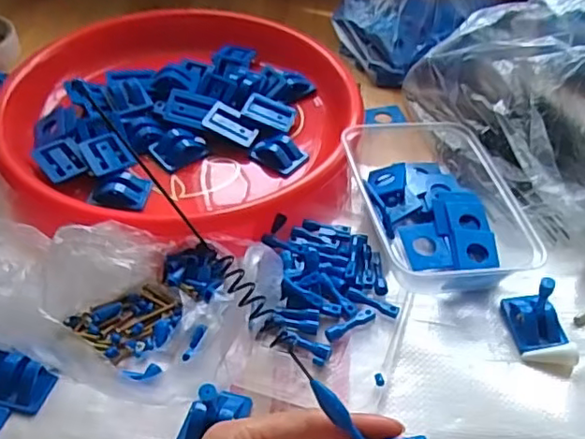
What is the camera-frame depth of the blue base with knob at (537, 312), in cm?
39.3
